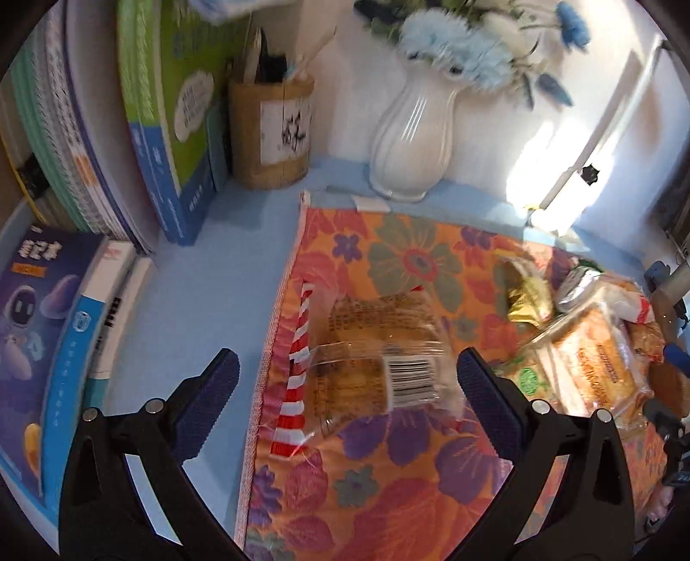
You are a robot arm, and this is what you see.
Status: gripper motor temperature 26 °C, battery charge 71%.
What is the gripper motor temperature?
The gripper motor temperature is 26 °C.
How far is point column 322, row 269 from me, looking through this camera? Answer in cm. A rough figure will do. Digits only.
21
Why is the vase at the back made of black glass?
It isn't black; the vase at the back is white.
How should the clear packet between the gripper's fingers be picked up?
Grip it gently by its sides so the food inside doesn't get crushed.
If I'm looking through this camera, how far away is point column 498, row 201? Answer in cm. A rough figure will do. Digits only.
36
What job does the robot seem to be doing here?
Picking up packaged snacks
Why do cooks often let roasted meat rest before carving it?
Resting helps the meat keep more of its juices when it is cut.
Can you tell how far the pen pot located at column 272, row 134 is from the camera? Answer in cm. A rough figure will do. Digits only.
22
